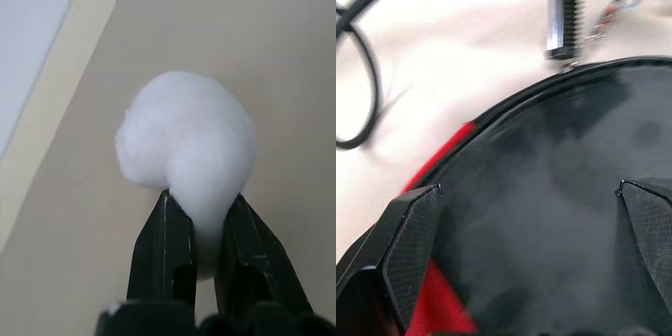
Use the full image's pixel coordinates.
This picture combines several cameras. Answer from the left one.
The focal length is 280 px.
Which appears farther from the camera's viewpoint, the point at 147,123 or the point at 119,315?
the point at 147,123

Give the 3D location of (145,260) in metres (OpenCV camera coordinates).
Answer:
(-0.005, 0.021, 0.061)

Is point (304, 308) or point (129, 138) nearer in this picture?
point (304, 308)

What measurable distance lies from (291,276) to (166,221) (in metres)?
0.03

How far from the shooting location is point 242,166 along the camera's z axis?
6.8 centimetres

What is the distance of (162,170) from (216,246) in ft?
0.08

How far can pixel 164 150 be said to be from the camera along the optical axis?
0.245ft

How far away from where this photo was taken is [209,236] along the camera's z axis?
2.65 inches

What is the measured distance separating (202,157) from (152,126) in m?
0.02

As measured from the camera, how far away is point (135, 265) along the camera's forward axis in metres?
0.06

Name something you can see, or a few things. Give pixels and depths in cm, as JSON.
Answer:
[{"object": "white fluffy ball", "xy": [188, 133], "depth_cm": 7.0}]

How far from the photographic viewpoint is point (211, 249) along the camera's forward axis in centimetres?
6.8

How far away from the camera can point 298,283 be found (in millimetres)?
60

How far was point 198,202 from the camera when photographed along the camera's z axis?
66 mm

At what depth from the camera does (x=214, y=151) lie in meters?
0.07

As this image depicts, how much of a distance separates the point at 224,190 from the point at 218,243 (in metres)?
0.01

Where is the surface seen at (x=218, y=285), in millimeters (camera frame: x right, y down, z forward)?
(13, 30, 70)
